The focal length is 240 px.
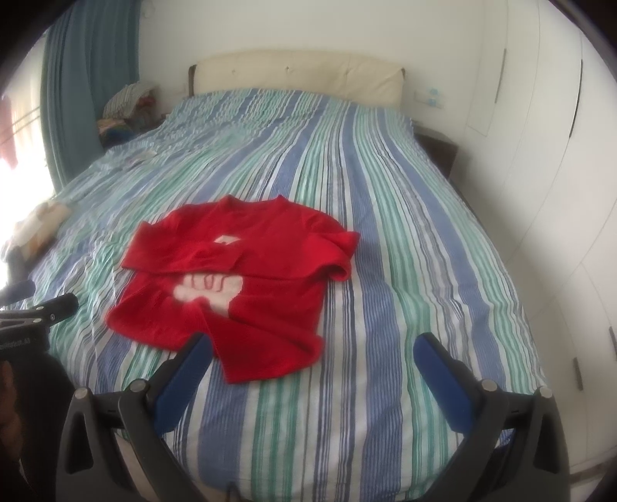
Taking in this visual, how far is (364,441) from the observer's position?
0.221m

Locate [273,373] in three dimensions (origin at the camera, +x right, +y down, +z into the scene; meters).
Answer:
(-0.046, 0.129, 0.258)

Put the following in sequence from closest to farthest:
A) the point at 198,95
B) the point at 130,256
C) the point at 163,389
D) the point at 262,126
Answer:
the point at 163,389 < the point at 130,256 < the point at 262,126 < the point at 198,95

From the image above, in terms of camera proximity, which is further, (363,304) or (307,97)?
(307,97)

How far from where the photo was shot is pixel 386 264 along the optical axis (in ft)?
1.394

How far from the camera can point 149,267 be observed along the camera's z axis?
0.363 meters

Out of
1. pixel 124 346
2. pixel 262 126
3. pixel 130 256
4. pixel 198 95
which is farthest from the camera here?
pixel 198 95

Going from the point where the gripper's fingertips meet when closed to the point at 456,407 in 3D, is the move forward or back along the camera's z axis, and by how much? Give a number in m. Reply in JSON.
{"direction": "back", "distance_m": 0.066}

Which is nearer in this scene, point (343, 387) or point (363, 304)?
point (343, 387)

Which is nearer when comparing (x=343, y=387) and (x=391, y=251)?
(x=343, y=387)

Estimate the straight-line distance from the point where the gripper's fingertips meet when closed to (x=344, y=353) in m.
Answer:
0.195

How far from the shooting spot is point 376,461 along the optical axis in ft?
0.657

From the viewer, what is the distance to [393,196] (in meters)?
0.578

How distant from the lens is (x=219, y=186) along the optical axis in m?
0.583

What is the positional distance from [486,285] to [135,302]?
644mm

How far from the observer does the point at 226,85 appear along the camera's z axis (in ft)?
4.345

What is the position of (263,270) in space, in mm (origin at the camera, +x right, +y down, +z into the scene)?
(-79, 10, 379)

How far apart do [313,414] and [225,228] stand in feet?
1.239

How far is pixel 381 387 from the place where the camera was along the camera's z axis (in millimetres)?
269

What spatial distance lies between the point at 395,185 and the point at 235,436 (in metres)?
0.678

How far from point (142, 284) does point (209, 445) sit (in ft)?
0.937

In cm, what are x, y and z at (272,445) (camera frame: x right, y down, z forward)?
(-4.5, 20.7, 21.2)

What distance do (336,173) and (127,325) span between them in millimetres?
630

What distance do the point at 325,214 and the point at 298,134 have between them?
734 millimetres

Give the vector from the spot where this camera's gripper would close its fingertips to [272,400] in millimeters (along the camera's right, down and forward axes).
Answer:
(-48, 127, 122)

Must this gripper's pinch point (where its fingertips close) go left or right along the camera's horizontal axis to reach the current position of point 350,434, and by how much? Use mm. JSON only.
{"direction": "right", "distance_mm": 45}

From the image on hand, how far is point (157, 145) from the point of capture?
0.920 m
